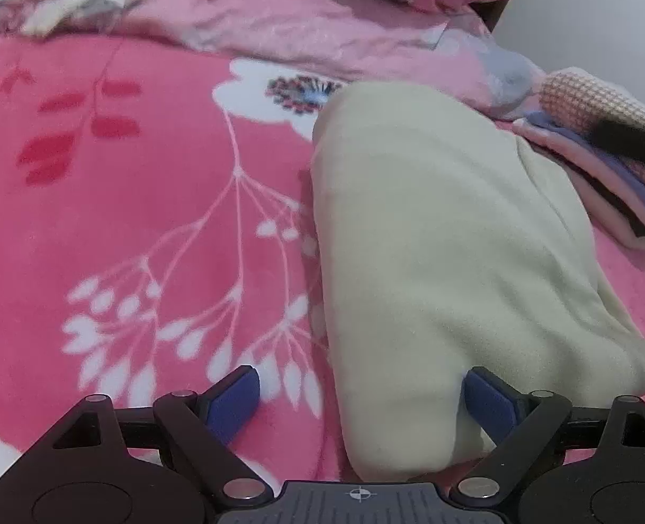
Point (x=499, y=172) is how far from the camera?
0.213 m.
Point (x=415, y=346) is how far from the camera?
0.143 m.
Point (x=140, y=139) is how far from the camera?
0.283 m.
